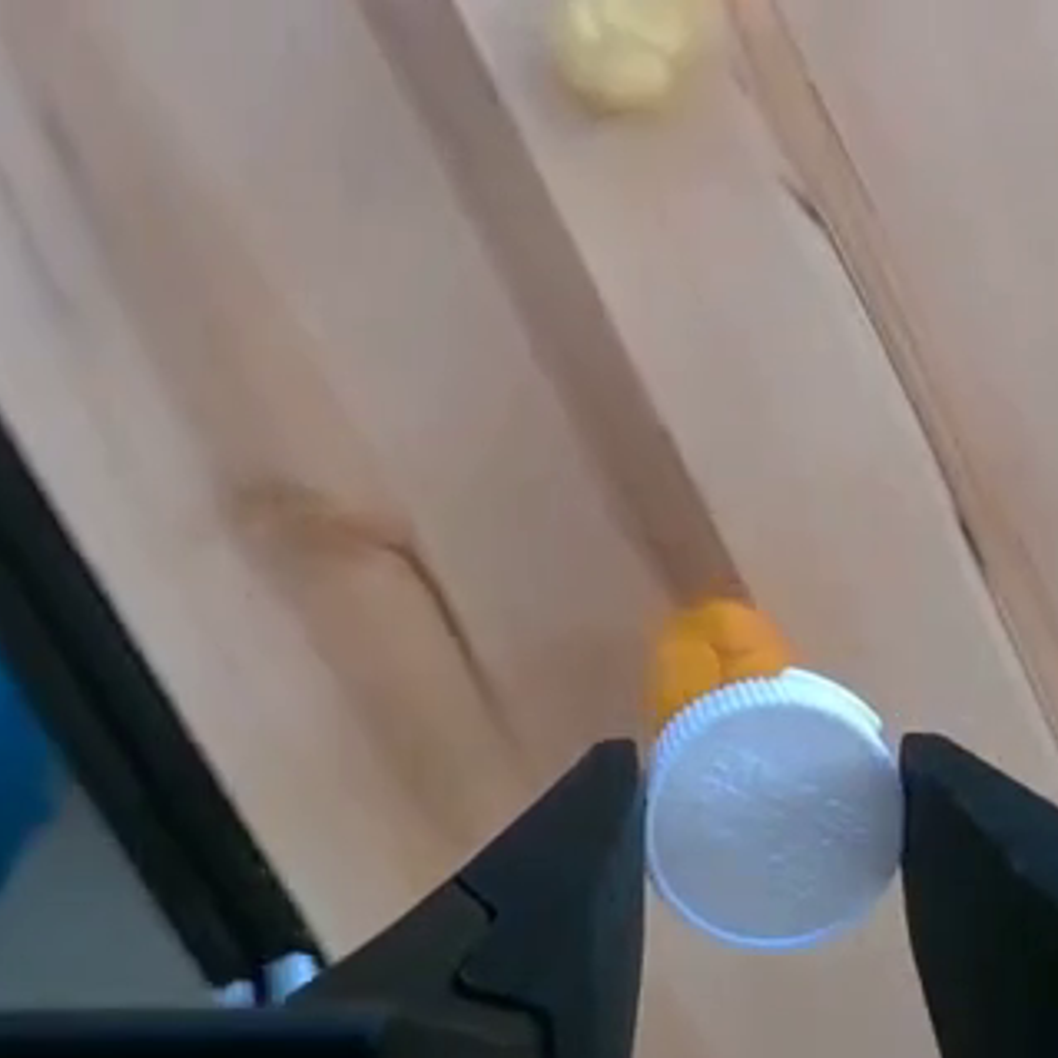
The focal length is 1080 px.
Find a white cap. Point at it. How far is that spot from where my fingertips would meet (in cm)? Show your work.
Where the fingertips would meet: pixel (784, 779), depth: about 10.9 cm
White cap: pixel (777, 797), depth: about 10.0 cm
Ahead = object depth - fingertip depth = 10.0 - 10.9 = -0.9 cm
Right of the fingertips: about -0.1 cm
Down from the fingertips: about 0.0 cm
Straight-line distance = sqrt(ahead^2 + right^2 + down^2) = sqrt((-0.9)^2 + (-0.1)^2 + 0.0^2) = 0.9 cm
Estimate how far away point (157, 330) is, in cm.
16.9
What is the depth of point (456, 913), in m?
0.07
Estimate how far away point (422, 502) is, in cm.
17.4
